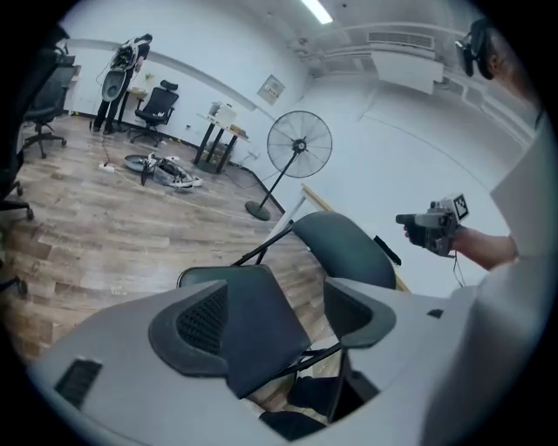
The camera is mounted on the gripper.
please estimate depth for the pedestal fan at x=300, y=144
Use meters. 1.392
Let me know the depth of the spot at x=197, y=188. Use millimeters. 1477
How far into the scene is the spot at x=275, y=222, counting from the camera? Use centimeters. 202.8
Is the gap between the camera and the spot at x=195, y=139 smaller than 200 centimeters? no
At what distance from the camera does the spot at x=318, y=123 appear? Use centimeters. 129.7
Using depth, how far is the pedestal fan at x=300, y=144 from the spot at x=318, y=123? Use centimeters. 34.2
